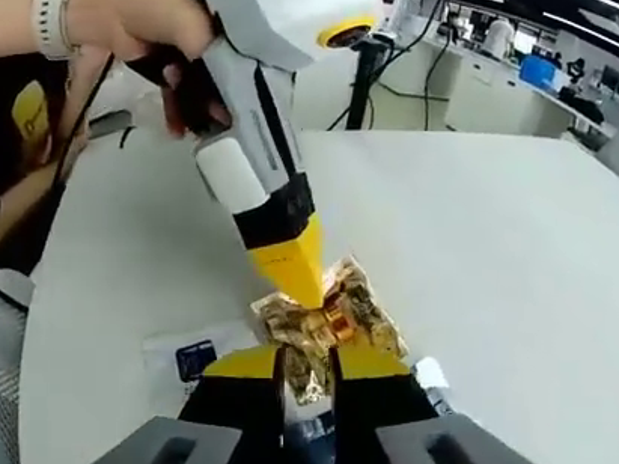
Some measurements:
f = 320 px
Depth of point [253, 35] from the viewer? 3.9 in.
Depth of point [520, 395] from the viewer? 5.8 in.
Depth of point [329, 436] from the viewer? 5.1 in.
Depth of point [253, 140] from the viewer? 4.6 in.
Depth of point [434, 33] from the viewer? 108.1 in.
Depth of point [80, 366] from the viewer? 5.1 in.
